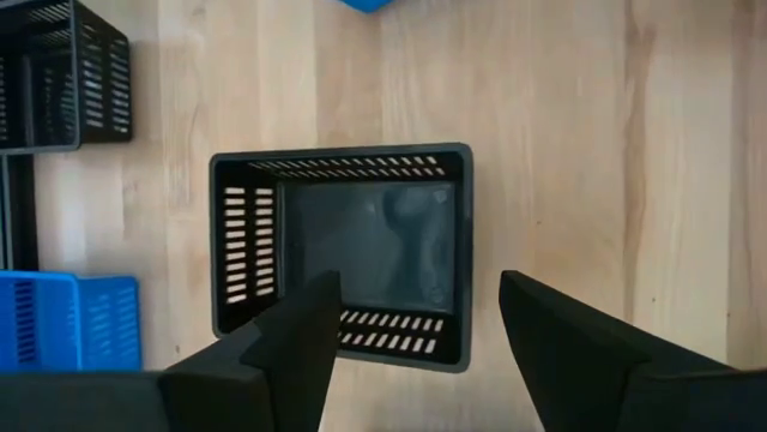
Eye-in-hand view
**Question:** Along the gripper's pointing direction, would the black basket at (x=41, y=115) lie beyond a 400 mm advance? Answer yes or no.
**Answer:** no

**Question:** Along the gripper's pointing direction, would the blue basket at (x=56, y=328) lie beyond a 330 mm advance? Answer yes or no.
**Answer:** no

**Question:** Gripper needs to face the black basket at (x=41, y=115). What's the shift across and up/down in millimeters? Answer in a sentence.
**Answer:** To line the gripper up with the black basket at (x=41, y=115), it should move 320 mm left and 26 mm up.

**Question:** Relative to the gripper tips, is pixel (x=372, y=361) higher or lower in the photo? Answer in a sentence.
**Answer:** In the photo, pixel (x=372, y=361) appears lower than the gripper tips.

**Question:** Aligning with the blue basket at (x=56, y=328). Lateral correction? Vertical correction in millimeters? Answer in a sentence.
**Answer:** Aiming the tool tip at the blue basket at (x=56, y=328) without moving forward requires 315 mm left and 159 mm down.

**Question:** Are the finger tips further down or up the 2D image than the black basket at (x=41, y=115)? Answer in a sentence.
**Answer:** In the 2D image, the finger tips appear further down.

